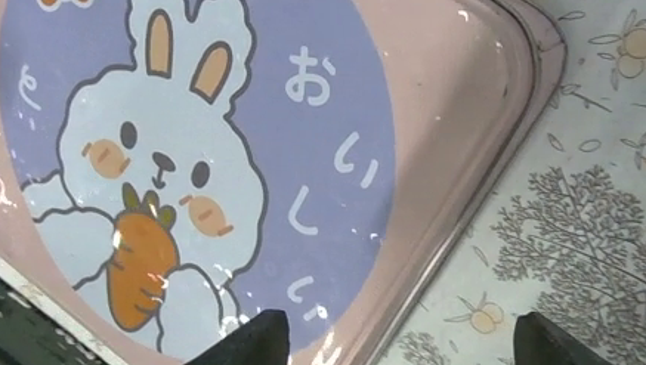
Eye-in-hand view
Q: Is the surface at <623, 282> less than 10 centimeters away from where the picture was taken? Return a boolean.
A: False
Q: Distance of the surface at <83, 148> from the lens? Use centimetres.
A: 24.5
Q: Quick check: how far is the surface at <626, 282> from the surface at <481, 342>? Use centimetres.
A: 6.4
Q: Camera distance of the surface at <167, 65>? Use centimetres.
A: 22.0
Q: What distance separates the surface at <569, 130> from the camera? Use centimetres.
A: 22.3
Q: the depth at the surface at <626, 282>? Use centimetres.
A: 22.5
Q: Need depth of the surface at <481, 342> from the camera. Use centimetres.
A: 25.6
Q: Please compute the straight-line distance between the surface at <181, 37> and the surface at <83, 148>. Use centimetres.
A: 6.2
